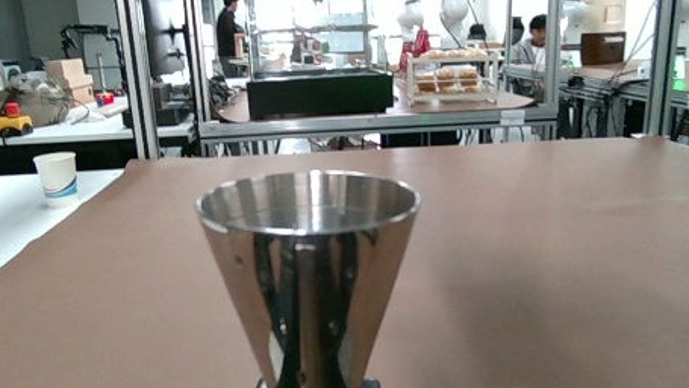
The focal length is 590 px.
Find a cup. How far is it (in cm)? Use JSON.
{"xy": [55, 167], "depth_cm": 100.7}
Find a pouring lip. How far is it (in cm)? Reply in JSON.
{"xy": [217, 226], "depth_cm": 11.2}
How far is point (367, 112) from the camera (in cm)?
198.7
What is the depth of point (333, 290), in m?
0.112
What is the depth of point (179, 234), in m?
0.808
